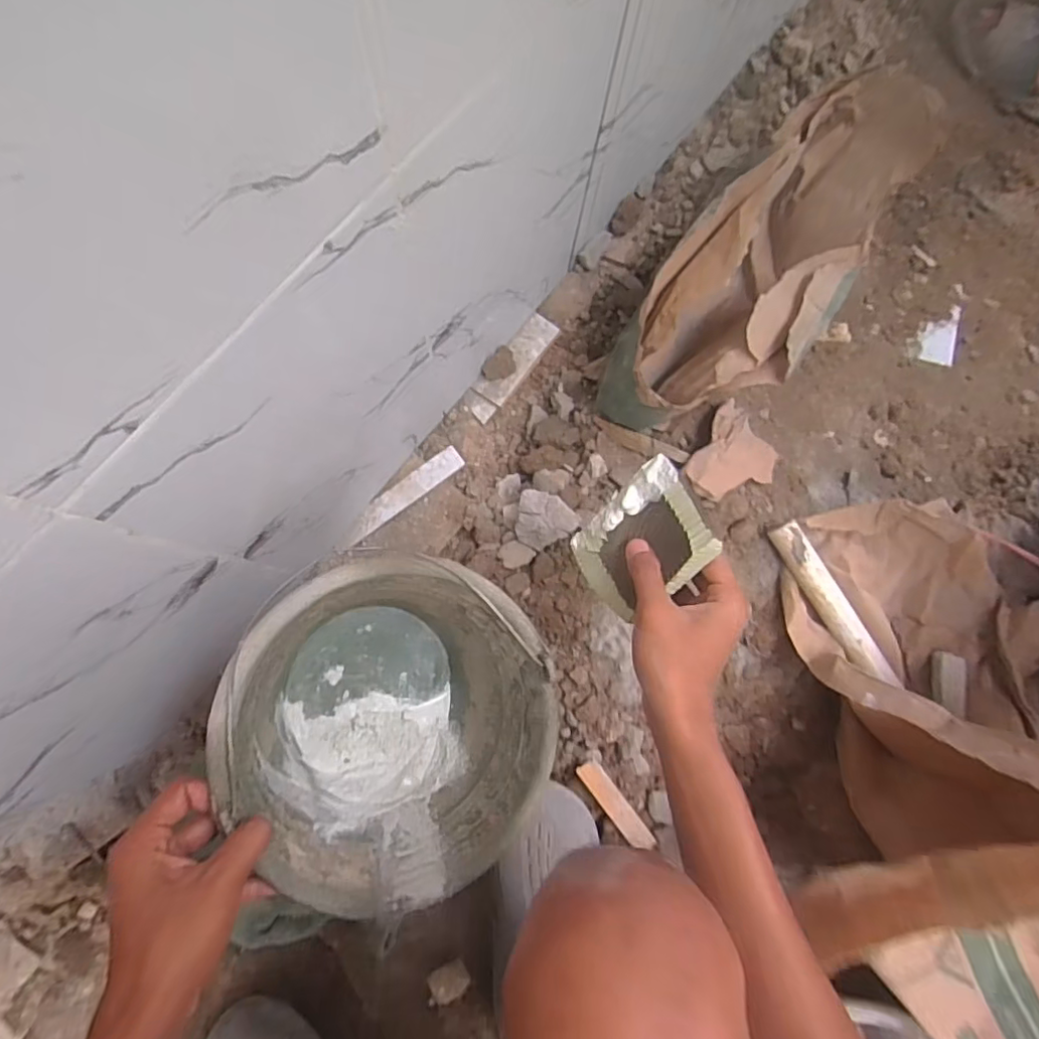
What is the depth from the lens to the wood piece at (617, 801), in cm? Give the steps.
Edge pixels: (583, 764), (648, 849)
True span across the view: about 11.5 cm
Span in pixels = sqrt((648 - 583)^2 + (849 - 764)^2) = 107 px
Focal length: about 590 px
Depth = focal length * true span / span in pixels = 590 * 11.5 / 107 = 63.4 cm
